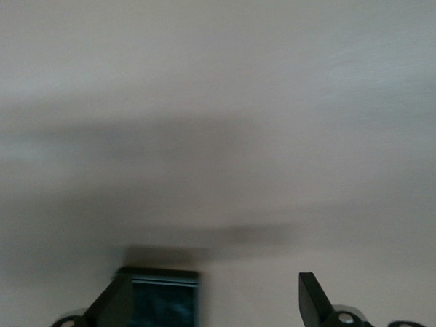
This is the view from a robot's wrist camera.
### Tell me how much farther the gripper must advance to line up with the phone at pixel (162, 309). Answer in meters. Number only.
0.062

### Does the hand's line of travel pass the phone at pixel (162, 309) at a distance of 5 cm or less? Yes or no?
No

